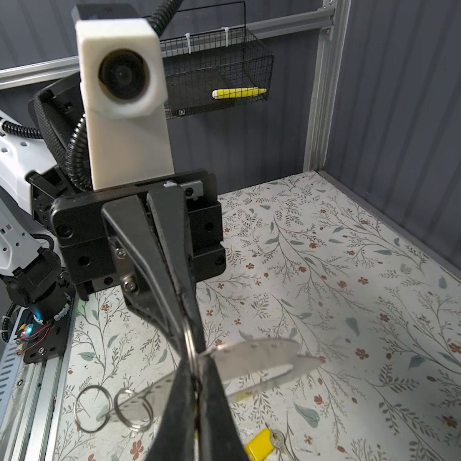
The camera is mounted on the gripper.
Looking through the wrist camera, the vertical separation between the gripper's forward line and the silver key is 29.4 cm down.
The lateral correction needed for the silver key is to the right.
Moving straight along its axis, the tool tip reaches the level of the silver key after 12.1 cm.
